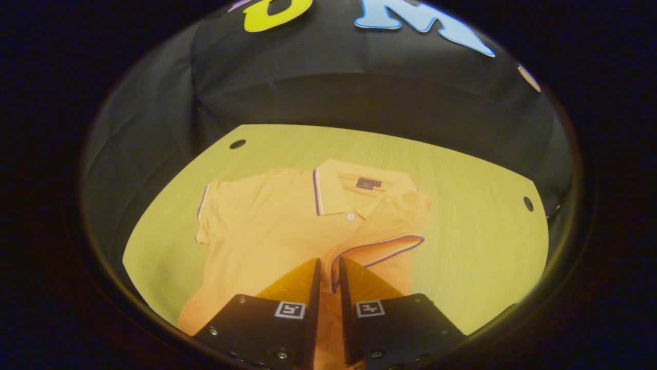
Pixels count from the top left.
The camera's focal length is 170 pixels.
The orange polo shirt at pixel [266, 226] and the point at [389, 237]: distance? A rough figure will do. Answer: about 16 cm
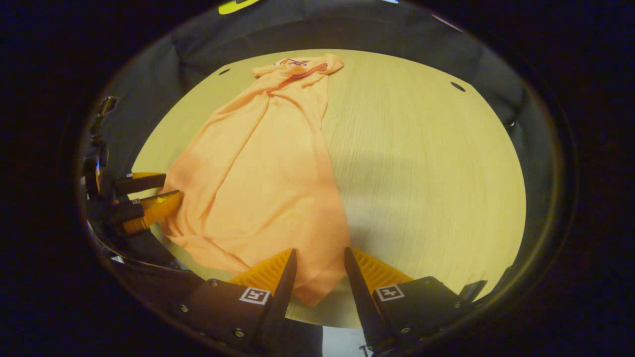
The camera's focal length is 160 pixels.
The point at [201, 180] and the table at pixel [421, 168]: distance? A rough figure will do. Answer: about 29 cm
